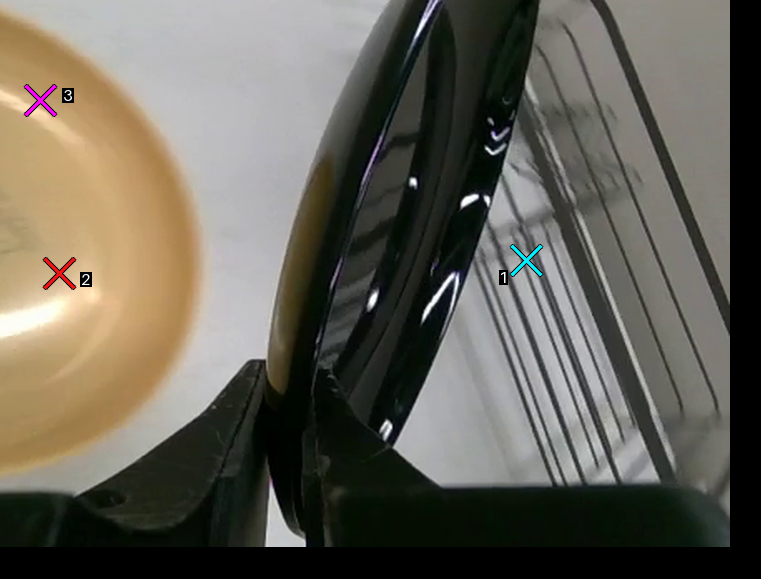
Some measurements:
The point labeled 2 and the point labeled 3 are 0.083 metres apart.
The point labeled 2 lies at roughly 0.281 metres from the camera.
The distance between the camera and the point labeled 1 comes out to 0.605 metres.
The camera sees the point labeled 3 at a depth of 0.295 metres.
